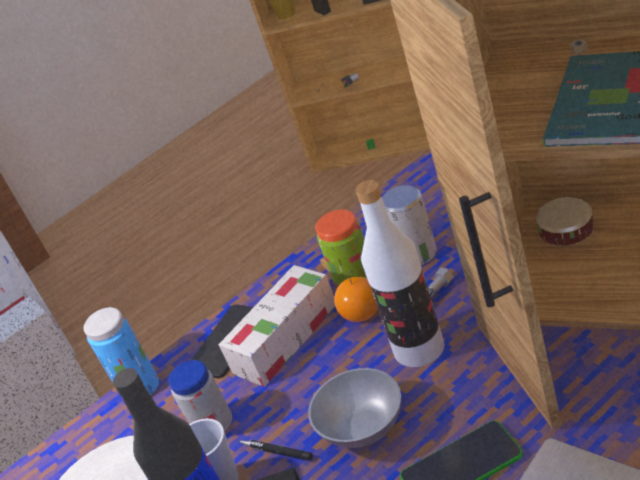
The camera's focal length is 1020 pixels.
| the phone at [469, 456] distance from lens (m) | 1.31 |
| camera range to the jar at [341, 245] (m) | 1.58 |
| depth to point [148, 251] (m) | 3.61 |
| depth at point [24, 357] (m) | 2.84 |
